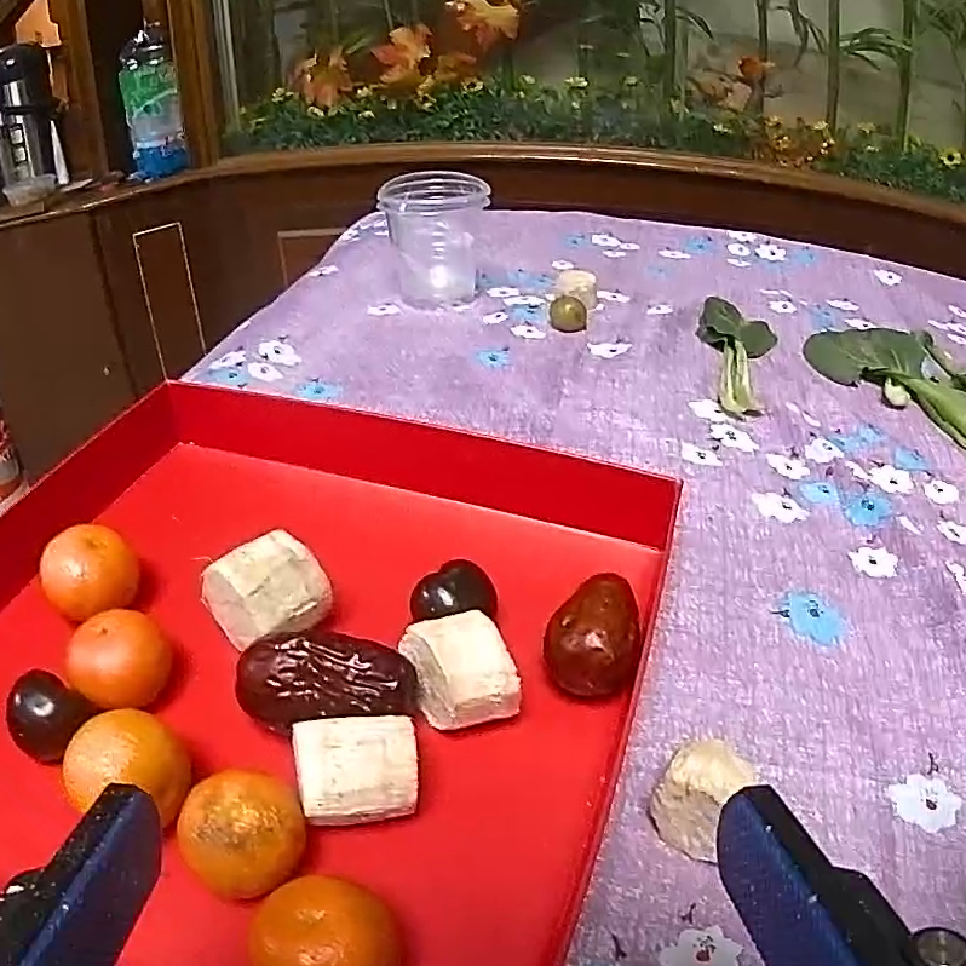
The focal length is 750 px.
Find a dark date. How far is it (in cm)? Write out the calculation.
Pixel: (305, 677)
Edges: (236, 691), (411, 666)
Size in pixels = sqrt((411 - 236)**2 + (691 - 666)**2) = 177 px
True size ~ 4.9 cm
Depth = focal length * true size / size in pixels = 750 * 4.9 / 177 = 20.8 cm
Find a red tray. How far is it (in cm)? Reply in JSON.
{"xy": [197, 470], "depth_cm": 32.3}
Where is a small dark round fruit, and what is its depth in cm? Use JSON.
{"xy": [42, 709], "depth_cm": 19.5}
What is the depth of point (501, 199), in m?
1.214
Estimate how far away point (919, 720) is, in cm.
21.4
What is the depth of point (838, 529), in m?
0.292
